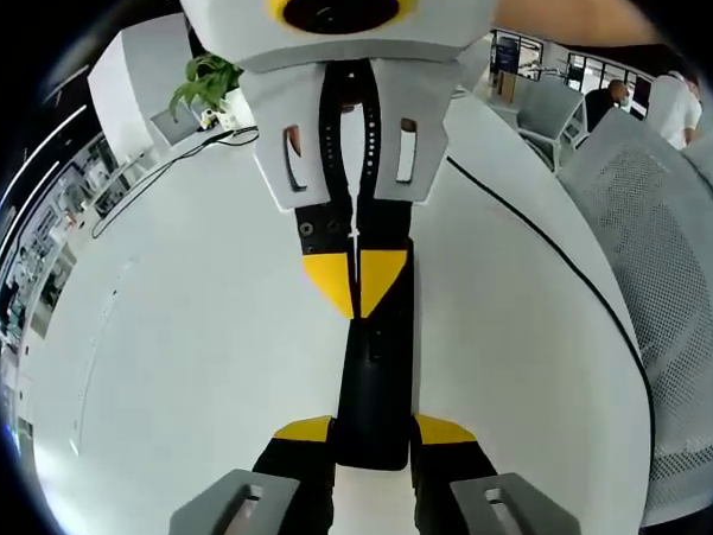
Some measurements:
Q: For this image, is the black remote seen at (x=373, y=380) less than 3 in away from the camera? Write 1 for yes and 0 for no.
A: 0
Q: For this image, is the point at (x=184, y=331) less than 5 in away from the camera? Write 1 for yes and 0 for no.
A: 0
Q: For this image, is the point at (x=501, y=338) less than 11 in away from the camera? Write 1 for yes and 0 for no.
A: 1
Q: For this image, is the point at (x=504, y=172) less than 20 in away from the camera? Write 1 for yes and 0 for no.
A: 1
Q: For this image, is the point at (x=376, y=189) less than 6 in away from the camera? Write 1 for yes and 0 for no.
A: 1
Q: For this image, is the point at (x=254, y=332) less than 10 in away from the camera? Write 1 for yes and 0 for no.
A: 1
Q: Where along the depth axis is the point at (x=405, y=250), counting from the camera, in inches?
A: 4.3 in
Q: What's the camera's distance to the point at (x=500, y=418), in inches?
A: 4.1 in
